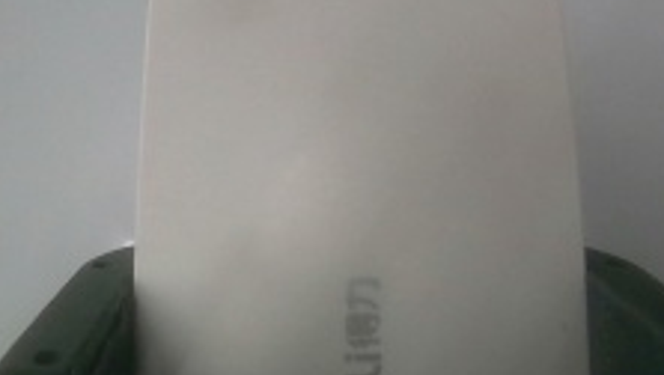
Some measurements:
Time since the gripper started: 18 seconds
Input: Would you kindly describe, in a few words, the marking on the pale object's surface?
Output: Grey printed lettering, turned sideways
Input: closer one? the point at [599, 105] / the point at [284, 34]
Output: The point at [284, 34].
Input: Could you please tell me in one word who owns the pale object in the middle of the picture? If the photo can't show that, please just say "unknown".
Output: Unknown
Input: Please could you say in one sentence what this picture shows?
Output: A slightly blurry close-up shows a pale, flat-faced block in front of a plain light grey background, with dark gripper fingers at the lower left and right.
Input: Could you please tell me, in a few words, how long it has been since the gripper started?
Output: 18 seconds
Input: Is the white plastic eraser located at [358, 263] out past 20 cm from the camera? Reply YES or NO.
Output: NO.
